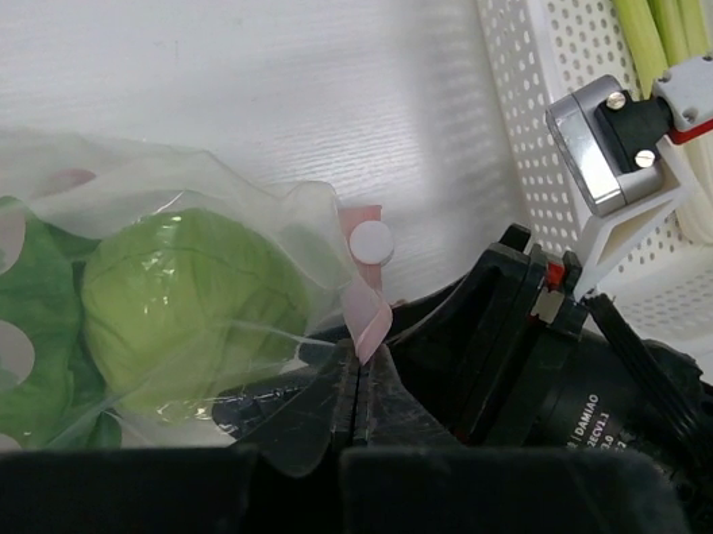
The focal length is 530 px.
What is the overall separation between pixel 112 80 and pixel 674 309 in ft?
1.259

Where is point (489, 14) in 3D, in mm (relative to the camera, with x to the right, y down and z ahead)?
(81, -153, 323)

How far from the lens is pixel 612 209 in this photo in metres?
0.157

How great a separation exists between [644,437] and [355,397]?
11.4 centimetres

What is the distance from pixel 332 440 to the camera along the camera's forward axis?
0.079 metres

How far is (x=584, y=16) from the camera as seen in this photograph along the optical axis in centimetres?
37.6

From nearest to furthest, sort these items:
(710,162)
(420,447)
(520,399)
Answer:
(420,447) → (520,399) → (710,162)

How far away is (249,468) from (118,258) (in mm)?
215

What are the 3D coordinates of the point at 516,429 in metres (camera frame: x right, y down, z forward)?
(0.048, 0.049, 0.154)

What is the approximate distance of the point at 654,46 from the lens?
36.5 centimetres

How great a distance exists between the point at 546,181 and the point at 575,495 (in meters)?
0.306

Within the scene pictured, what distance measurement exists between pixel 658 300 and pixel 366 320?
0.323 meters

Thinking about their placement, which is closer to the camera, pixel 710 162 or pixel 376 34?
pixel 376 34

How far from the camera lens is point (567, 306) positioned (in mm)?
152

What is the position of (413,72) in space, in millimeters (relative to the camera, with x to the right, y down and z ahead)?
(37, -125, 344)

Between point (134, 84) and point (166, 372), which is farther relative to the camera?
point (134, 84)

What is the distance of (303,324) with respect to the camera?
0.247 metres

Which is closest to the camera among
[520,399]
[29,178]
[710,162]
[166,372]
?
[520,399]

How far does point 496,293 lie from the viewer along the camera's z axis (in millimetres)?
143

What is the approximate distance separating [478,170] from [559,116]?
0.194 metres

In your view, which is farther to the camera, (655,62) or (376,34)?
(655,62)

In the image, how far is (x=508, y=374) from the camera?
15.5 centimetres

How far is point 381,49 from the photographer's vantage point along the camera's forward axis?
13.29 inches
